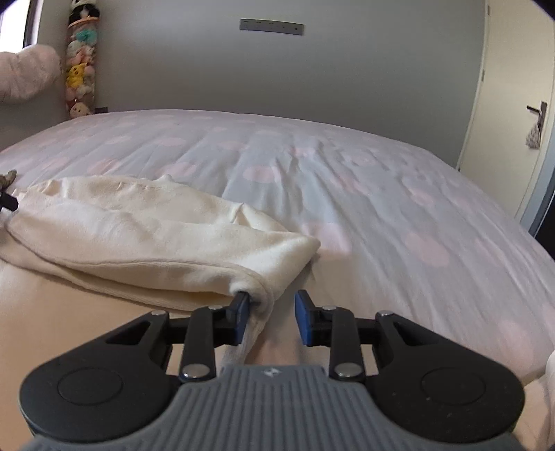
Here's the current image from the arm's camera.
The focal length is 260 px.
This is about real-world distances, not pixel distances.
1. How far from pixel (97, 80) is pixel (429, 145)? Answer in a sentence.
The Euclidean distance from pixel (429, 145) to pixel (97, 80) measures 2.71 m.
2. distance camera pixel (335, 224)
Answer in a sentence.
Pixel (335, 224) sits 0.31 m from the camera.
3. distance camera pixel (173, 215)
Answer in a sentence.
From the lens, pixel (173, 215) is about 0.28 m away.
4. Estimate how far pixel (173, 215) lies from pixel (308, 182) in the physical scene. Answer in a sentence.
The segment joining pixel (308, 182) and pixel (173, 215) has a length of 0.22 m.
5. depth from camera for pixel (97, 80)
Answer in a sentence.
Pixel (97, 80) is at a depth of 1.45 m.
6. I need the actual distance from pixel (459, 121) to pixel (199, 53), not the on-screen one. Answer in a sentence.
In the real scene, pixel (459, 121) and pixel (199, 53) are separated by 2.04 m, point to point.
